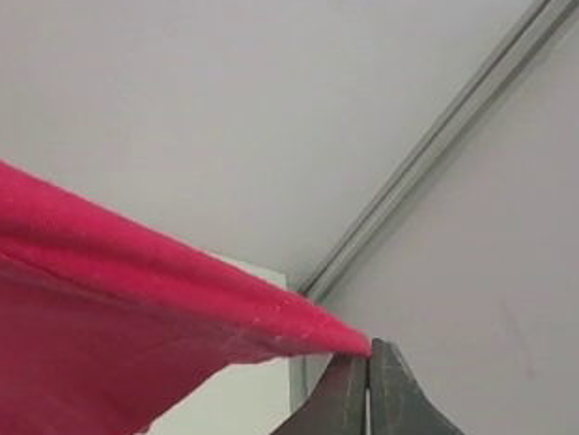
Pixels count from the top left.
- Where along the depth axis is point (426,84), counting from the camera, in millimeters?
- Around 714 mm.
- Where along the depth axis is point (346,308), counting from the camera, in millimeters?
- Around 854 mm.
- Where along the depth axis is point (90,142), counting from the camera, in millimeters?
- Around 756 mm.
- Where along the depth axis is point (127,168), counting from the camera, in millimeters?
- Around 782 mm.
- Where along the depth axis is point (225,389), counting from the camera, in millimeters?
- Around 762 mm.
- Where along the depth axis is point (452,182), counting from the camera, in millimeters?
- Around 729 mm.
